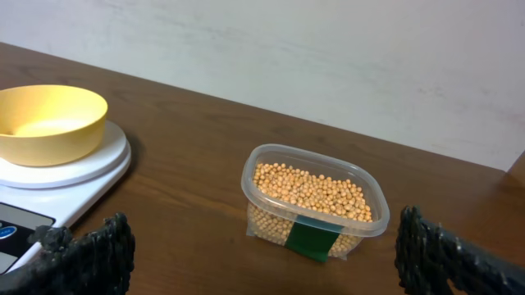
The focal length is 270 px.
How far away is the bowl at (52, 114) from the hand's fingertips? Tell me briefly.
Answer:
I estimate 35.4 centimeters.
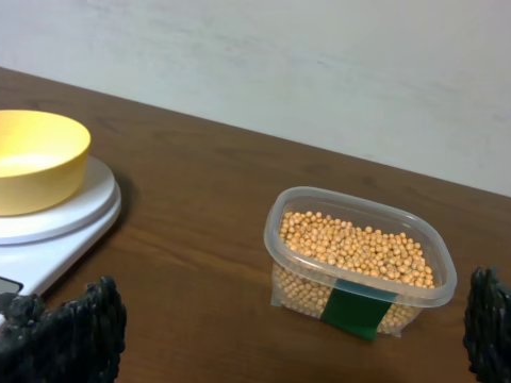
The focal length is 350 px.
How far away is the scale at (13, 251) from the hand's fingertips? Tell me briefly.
Answer:
I estimate 27.8 centimeters.
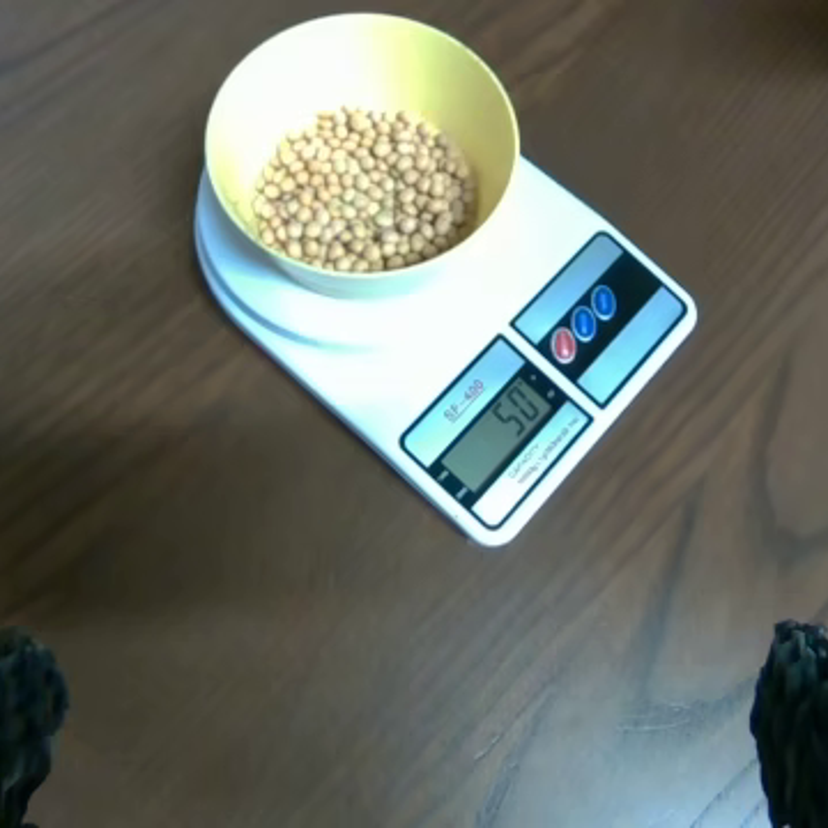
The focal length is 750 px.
How far away is the pale yellow-green bowl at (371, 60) from the hand's fingertips? Tell me briefly.
Answer:
I estimate 28.7 centimeters.
